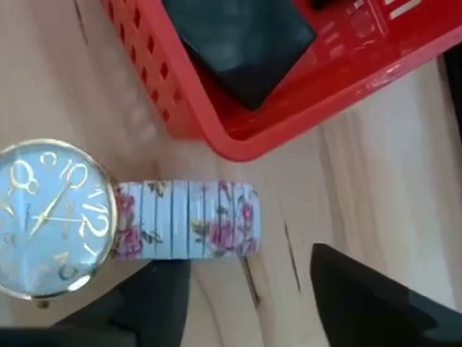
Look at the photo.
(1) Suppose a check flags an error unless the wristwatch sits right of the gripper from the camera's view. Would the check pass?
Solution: no
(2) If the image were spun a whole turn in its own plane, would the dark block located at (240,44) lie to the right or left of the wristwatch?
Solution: right
